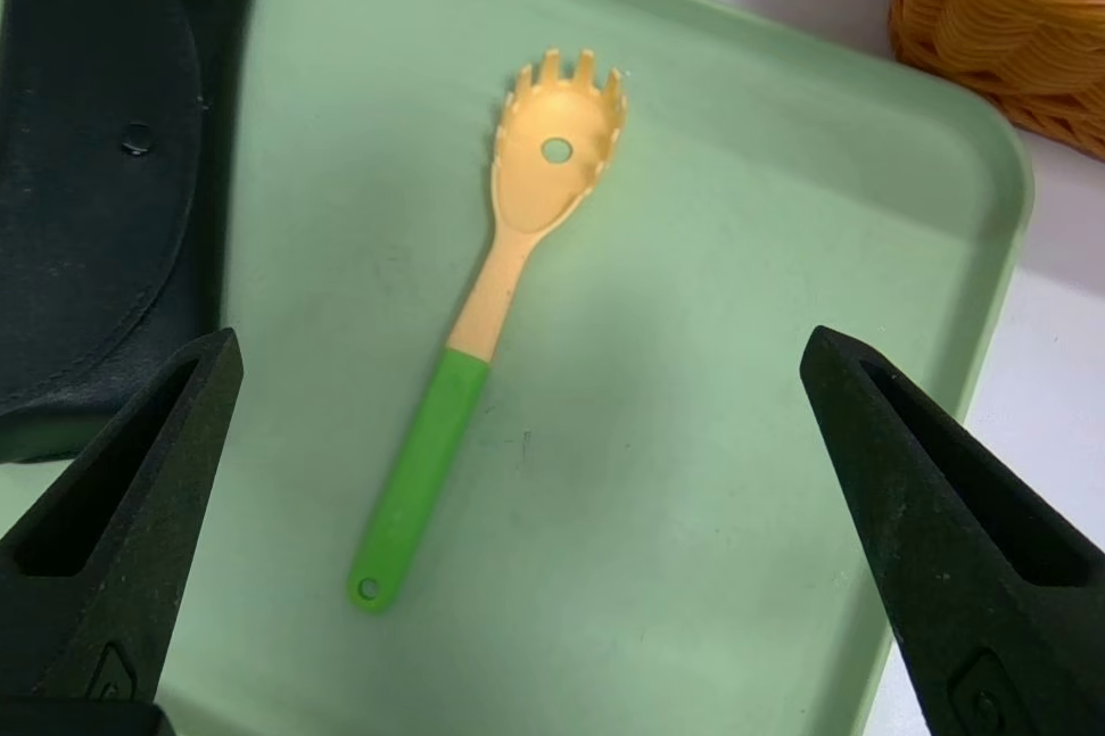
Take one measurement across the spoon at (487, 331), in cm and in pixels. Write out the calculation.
Real size ≈ 17.8 cm
Opposite edges: (395, 598), (586, 50)
Size in the image = √((586 - 395)² + (598 - 50)²) = 580 px
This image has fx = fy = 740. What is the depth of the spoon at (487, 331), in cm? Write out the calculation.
Depth = focal length × real size / size in the image = 740 × 17.8 / 580 = 22.7 cm
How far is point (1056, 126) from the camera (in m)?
0.23
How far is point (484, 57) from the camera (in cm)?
24.6
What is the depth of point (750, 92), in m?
0.24
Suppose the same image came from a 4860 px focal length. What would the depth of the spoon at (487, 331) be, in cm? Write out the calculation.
Depth = focal length × real size / size in the image = 4860 × 17.8 / 580 = 149.2 cm
